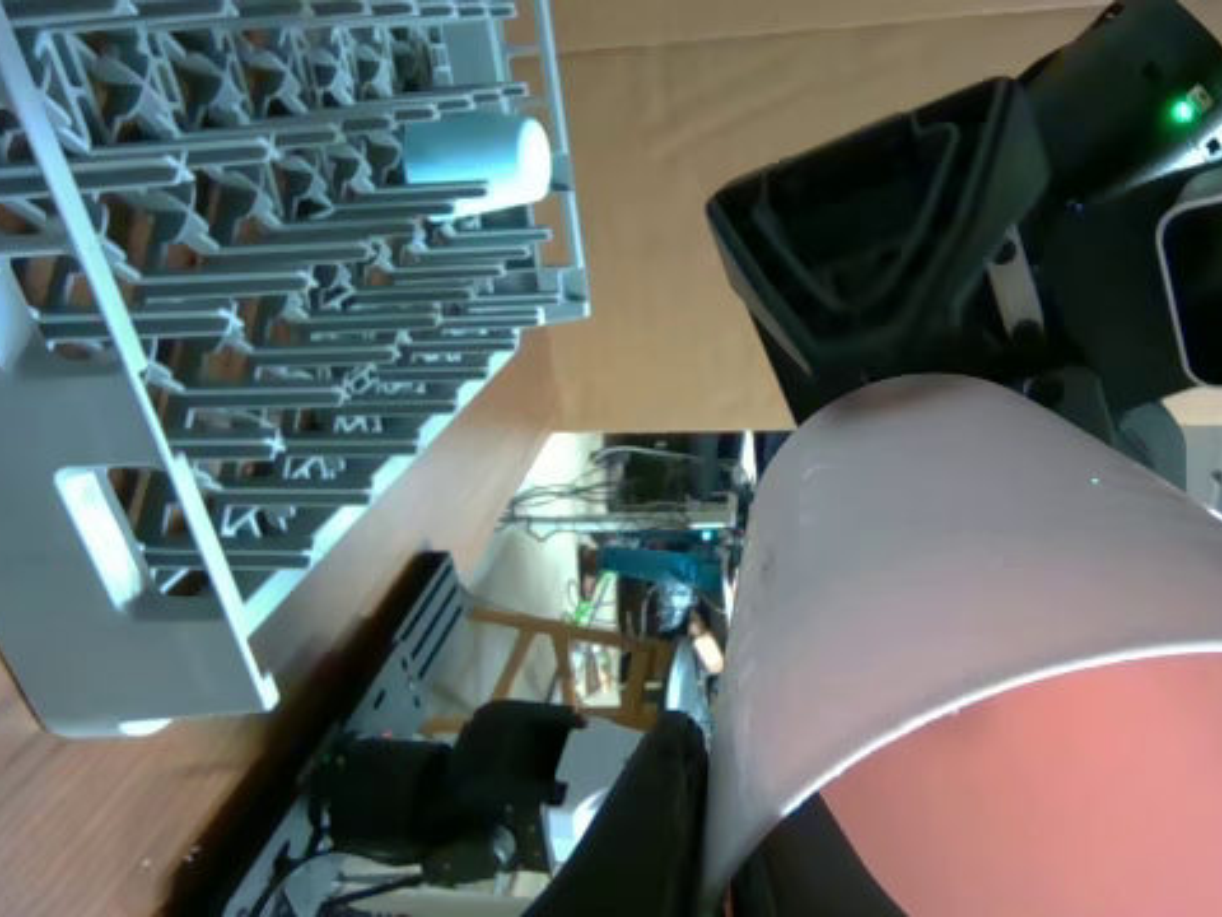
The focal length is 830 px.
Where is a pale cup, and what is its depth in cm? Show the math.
Location: (474, 156)
Edges: (402, 171), (552, 154)
Size in the image = sqrt((552 - 402)**2 + (171 - 154)**2) = 151 px
Actual size ~ 10.2 cm
Distance from the camera = focal length * actual size / size in the image = 830 * 10.2 / 151 = 56.1 cm
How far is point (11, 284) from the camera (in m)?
0.253
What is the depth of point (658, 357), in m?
0.919
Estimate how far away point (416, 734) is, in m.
0.586
